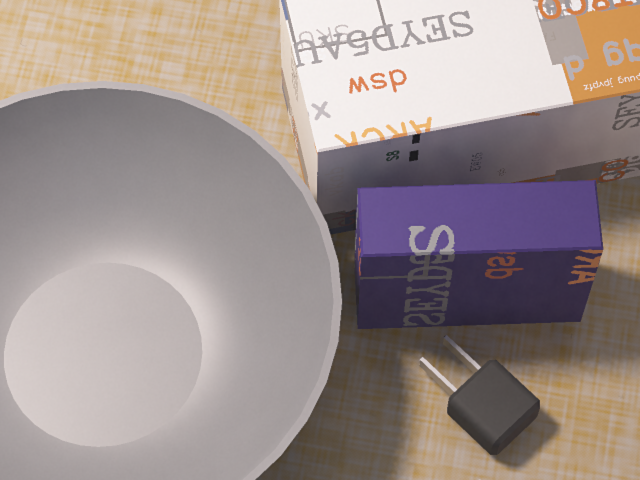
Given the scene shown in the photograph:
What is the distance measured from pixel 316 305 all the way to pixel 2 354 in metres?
0.123

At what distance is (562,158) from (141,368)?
17.8 cm

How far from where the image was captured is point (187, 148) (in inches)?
29.15

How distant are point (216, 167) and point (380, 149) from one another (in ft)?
0.226

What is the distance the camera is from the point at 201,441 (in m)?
0.717

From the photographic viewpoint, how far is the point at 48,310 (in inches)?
29.34

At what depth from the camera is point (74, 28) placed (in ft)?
2.636

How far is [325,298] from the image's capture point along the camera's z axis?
27.59 inches

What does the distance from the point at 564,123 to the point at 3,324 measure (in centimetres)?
22.3

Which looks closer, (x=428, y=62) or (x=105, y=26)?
(x=428, y=62)

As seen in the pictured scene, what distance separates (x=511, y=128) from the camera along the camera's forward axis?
0.714 metres

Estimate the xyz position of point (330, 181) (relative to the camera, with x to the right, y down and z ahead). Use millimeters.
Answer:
(4, -22, 721)

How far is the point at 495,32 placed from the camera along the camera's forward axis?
2.359ft

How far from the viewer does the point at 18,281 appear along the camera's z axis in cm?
74.9

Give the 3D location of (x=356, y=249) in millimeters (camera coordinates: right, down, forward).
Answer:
(14, 4, 729)

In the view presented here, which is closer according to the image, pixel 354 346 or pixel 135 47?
pixel 354 346
